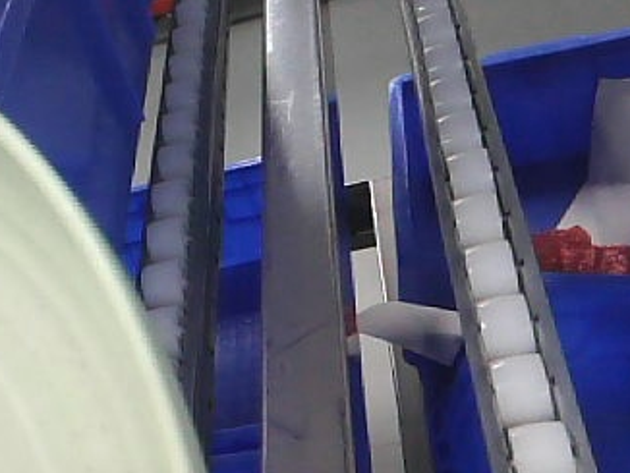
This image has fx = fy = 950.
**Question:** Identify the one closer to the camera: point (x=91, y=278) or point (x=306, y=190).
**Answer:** point (x=91, y=278)

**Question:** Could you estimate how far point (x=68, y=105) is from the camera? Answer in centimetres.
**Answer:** 48.0 cm

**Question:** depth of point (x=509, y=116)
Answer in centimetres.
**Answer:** 124.1 cm

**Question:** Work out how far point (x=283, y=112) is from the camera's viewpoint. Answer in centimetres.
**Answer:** 55.3 cm

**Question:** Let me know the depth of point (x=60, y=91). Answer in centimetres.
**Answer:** 46.8 cm

